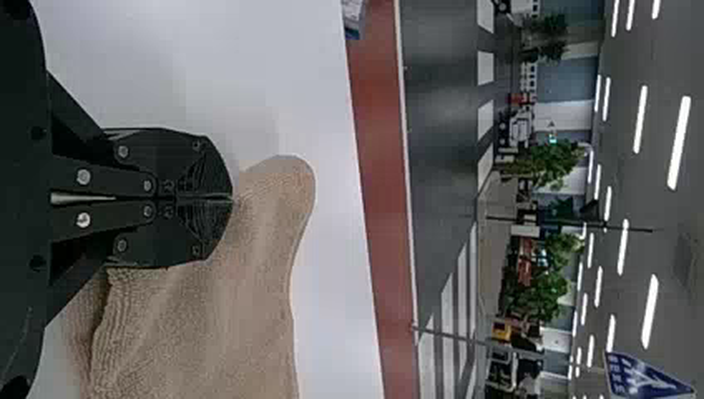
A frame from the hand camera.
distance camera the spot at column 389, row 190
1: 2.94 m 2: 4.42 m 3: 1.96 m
1
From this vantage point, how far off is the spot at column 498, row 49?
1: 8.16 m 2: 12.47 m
1
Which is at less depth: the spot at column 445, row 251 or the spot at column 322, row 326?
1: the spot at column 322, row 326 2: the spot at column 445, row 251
1
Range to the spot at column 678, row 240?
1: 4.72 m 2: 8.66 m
1
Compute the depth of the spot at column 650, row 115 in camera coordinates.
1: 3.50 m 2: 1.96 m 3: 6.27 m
3
